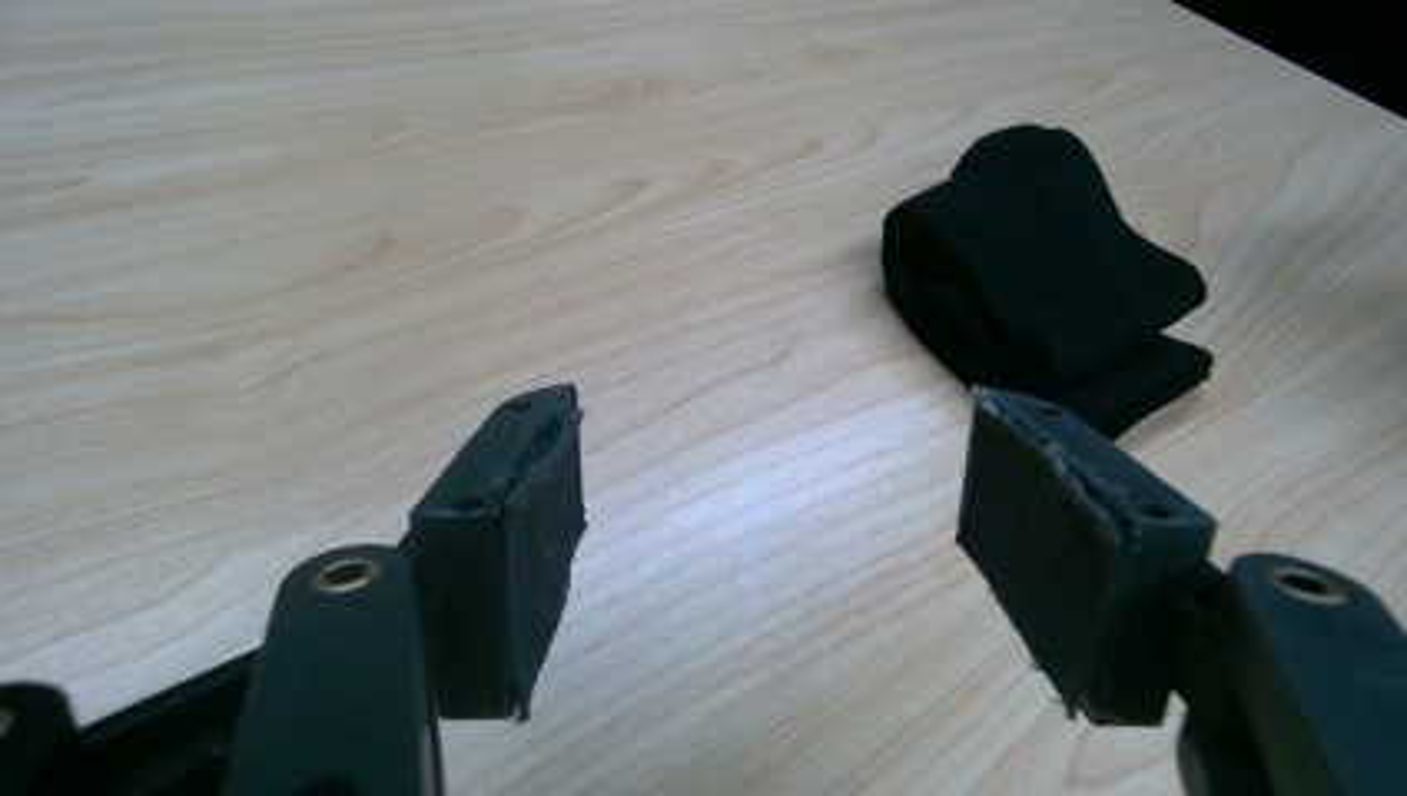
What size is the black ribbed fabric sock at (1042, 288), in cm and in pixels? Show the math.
Physical size ≈ 9.3 cm
Edges: (947, 183), (1153, 409)
Size in pixels = √((1153 - 947)² + (409 - 183)²) = 306 px
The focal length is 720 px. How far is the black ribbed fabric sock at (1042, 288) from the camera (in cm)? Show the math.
Distance from the camera = focal length · physical size / size in pixels = 720 · 9.3 / 306 = 21.9 cm
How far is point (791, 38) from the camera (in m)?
0.367
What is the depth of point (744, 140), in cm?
29.6
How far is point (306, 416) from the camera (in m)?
0.181
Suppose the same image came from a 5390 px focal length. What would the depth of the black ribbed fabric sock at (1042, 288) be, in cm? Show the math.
Distance from the camera = focal length · physical size / size in pixels = 5390 · 9.3 / 306 = 163.8 cm
